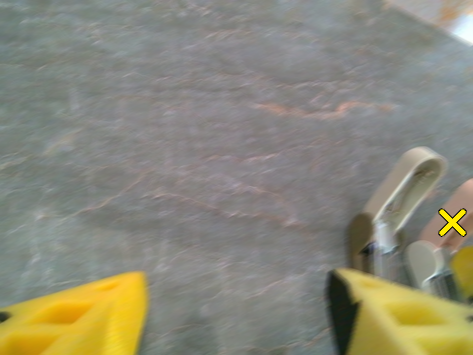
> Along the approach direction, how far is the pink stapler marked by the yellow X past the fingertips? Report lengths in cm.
9.7 centimeters
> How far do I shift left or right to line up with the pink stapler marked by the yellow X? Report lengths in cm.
14.7 centimeters to the right
